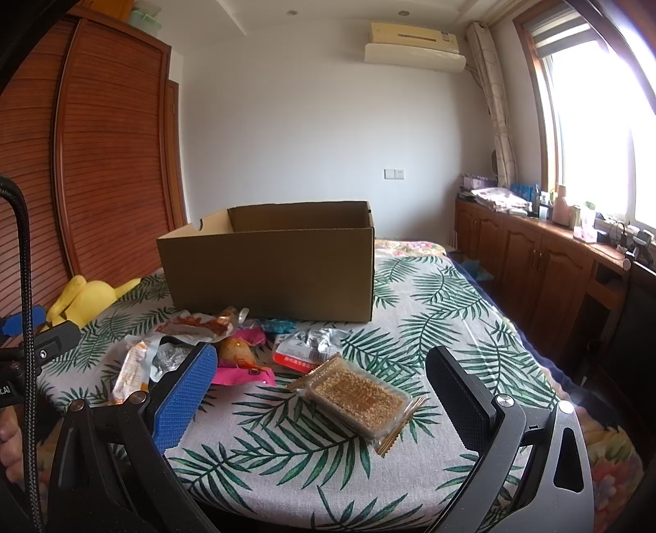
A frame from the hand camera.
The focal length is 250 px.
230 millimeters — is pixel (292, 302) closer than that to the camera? No.
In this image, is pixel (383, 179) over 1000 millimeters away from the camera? Yes.
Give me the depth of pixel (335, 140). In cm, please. About 187.5 centimeters.
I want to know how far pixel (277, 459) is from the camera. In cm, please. About 14.7 centimeters.
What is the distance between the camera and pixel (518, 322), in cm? About 118.5 centimeters.
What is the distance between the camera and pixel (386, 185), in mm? About 1998 millimeters.
